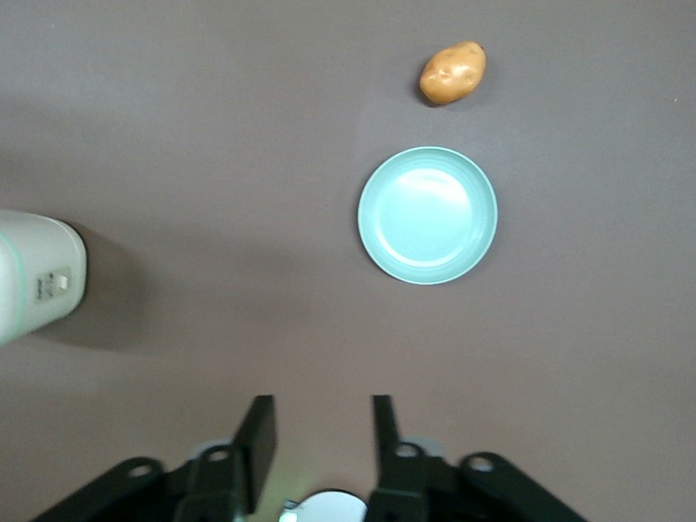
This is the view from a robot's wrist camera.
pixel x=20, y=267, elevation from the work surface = 0.15 metres.
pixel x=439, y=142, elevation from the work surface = 0.00 metres.
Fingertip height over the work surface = 0.49 metres.
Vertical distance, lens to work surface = 0.63 metres.
